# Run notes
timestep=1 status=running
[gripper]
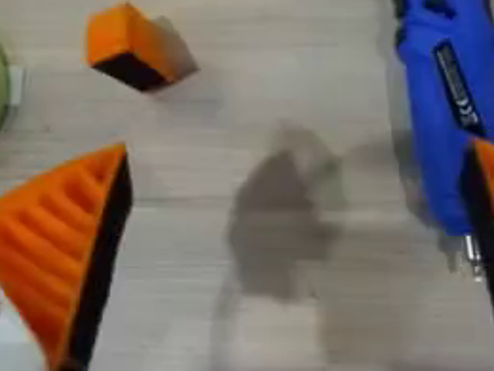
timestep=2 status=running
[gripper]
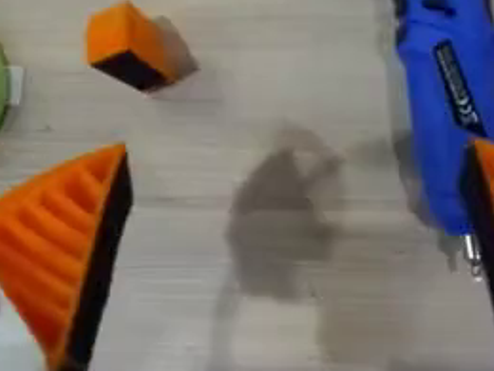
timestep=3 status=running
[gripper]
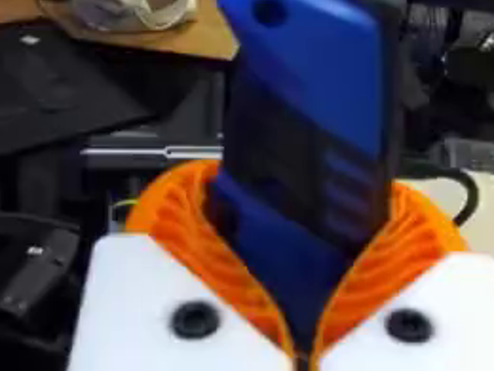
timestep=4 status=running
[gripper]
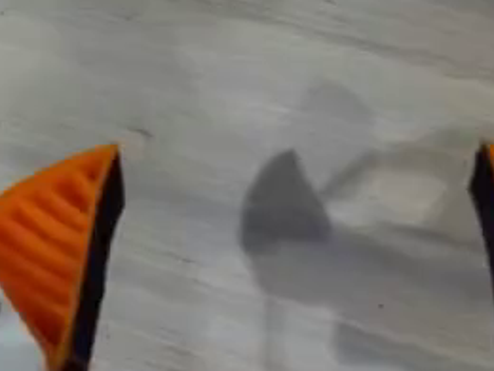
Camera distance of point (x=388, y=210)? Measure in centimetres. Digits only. 37.6
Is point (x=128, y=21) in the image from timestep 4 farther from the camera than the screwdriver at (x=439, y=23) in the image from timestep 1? yes
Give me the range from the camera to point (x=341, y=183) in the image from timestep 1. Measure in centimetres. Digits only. 38.4
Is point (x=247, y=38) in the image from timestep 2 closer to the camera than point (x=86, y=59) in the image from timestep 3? yes
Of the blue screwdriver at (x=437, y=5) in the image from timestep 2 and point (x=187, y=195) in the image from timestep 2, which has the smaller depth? blue screwdriver at (x=437, y=5) in the image from timestep 2
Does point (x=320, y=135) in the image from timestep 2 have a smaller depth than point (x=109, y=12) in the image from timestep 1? no
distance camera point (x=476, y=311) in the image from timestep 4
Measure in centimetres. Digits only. 37.0
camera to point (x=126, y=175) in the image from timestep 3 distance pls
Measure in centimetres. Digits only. 27.3
